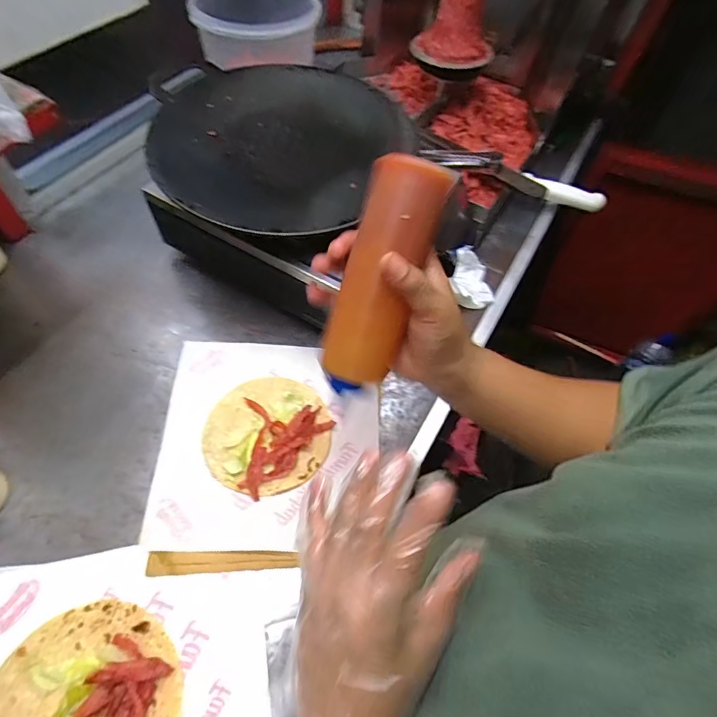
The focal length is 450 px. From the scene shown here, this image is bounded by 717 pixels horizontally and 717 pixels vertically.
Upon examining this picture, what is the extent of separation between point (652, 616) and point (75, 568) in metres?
0.48

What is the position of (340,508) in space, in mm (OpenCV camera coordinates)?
(-12, 99, 295)

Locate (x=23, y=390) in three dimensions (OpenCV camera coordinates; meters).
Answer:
(-0.415, 0.039, 0.540)

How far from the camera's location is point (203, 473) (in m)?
0.50

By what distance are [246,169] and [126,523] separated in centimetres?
43.5

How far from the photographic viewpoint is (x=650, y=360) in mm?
1289

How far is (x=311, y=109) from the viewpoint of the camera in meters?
0.61

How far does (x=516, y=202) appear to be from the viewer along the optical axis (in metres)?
0.77

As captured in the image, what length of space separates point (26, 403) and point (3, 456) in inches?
2.57

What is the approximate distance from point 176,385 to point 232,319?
11.8 cm

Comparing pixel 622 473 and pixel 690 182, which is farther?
pixel 690 182

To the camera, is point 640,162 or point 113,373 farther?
point 640,162

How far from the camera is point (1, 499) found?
0.47 meters

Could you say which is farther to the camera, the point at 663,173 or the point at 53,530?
the point at 663,173

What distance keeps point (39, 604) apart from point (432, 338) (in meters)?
0.44

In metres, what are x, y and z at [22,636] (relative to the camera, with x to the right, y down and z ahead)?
(-0.307, 0.253, 0.402)

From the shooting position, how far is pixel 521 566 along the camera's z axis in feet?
0.97

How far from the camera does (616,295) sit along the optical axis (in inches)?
54.06

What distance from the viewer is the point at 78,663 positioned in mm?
396

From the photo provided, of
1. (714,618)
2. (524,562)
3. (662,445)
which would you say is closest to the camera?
(714,618)

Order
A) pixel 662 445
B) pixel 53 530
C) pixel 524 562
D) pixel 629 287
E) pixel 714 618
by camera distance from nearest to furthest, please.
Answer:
pixel 714 618 < pixel 662 445 < pixel 524 562 < pixel 53 530 < pixel 629 287

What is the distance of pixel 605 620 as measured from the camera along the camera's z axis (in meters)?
0.22

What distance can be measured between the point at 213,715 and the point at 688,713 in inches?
14.86
